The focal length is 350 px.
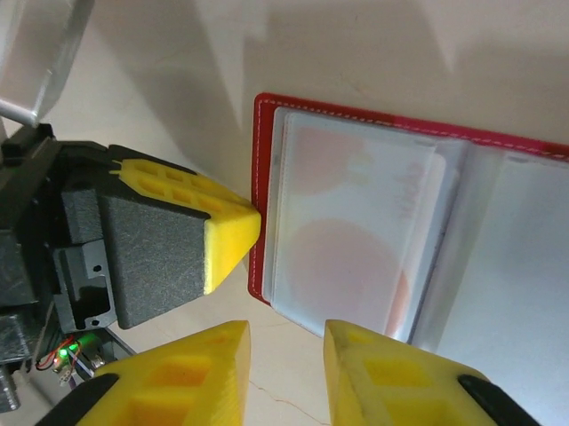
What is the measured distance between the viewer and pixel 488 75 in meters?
0.099

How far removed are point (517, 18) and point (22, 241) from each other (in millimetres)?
142

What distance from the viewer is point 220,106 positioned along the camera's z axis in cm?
16.3

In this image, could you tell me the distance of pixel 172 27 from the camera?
0.166 m

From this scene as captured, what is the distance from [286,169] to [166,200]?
0.048m

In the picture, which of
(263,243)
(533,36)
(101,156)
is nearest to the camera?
(533,36)

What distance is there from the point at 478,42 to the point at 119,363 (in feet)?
0.397

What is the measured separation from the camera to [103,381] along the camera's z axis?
0.061 metres

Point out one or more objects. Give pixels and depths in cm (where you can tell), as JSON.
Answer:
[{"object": "whitish credit card", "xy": [356, 240], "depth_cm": 13.0}, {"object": "clear sleeve", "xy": [289, 169]}]

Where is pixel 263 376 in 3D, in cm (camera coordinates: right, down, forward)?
(-1.2, 9.9, 20.9)

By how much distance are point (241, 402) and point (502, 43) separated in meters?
0.116

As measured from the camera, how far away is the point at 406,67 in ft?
0.364

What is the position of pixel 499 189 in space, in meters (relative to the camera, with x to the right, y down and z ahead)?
(0.061, -0.007, 0.098)

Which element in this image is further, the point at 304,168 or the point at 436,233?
the point at 304,168

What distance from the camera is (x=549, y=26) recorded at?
88mm

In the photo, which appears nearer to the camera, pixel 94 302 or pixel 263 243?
pixel 94 302

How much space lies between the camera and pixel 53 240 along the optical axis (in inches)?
4.30

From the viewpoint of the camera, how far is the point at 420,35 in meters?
0.106
